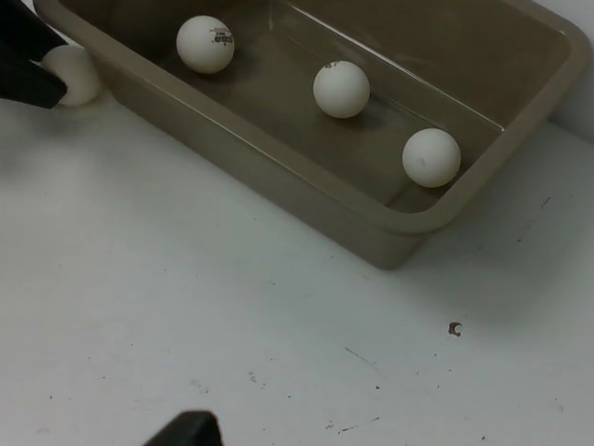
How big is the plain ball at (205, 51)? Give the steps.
Real size ≈ 3.9 cm
Endpoints: (205, 16), (205, 74)
Size in pixels = 74 - 16 = 58 px
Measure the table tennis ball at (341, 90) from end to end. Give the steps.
Real size ≈ 3.9 cm
Endpoints: (341, 61), (341, 118)
Size in pixels = 118 - 61 = 57 px
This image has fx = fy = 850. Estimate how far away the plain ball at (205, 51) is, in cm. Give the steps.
Distance = focal length × real size / size in pixels = 850 × 3.9 / 58 = 57.2 cm
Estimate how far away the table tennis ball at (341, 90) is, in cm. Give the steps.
Distance = focal length × real size / size in pixels = 850 × 3.9 / 57 = 58.2 cm
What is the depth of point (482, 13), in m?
0.59
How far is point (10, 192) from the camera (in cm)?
55.2
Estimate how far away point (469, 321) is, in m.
0.54
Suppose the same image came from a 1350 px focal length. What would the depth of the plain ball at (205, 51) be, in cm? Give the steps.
Distance = focal length × real size / size in pixels = 1350 × 3.9 / 58 = 90.8 cm
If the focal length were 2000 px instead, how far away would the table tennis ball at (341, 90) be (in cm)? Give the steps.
Distance = focal length × real size / size in pixels = 2000 × 3.9 / 57 = 136.8 cm
